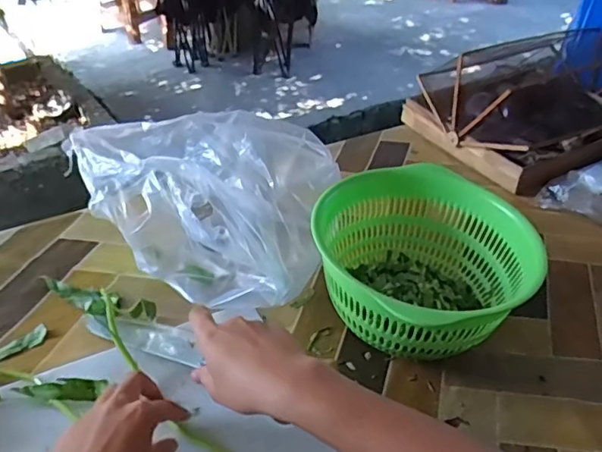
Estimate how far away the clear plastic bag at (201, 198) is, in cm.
62.7
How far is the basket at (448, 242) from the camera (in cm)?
57.1
